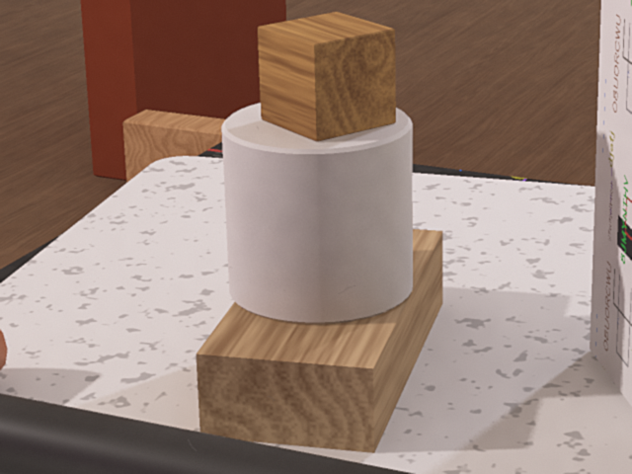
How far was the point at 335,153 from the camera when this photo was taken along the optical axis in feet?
1.79

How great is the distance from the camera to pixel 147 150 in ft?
8.47

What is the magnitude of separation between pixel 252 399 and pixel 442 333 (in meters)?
0.11

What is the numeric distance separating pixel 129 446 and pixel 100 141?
2.47m

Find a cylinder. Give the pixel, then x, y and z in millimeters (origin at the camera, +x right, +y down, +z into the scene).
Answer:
[318,220], at (1, -5, 553)

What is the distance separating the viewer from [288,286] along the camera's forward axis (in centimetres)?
56.3

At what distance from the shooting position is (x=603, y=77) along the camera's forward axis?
57.1cm

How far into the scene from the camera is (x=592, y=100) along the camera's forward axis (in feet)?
10.96

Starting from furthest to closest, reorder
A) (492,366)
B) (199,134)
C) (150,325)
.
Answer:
(199,134) > (150,325) > (492,366)

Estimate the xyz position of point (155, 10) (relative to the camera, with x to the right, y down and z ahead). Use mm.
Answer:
(-269, -380, 2901)

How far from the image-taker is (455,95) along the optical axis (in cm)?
339.5

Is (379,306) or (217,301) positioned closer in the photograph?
(379,306)

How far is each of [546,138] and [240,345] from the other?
102.80 inches

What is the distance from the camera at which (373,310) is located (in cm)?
56.9

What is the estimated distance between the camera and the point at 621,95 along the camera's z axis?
1.818ft

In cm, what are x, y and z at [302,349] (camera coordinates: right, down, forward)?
(-0.4, 3.6, 54.9)

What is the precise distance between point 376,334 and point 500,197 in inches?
8.74
